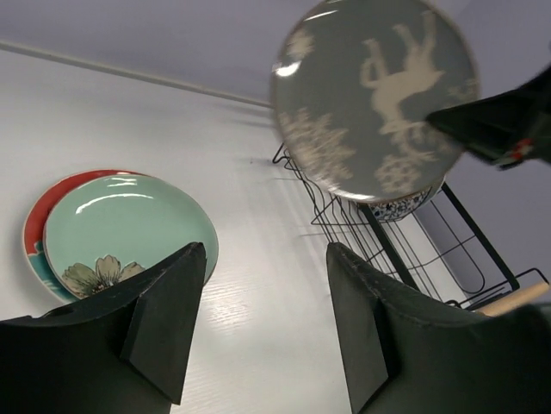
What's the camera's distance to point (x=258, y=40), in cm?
Around 69.1 cm.
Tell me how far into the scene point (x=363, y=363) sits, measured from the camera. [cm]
Around 8.8 cm.
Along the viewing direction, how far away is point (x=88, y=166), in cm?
Around 46.3 cm.
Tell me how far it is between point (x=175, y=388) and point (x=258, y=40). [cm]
Around 71.3 cm.
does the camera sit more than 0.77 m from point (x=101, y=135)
No.
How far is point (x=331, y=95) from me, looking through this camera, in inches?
Around 13.7 in.
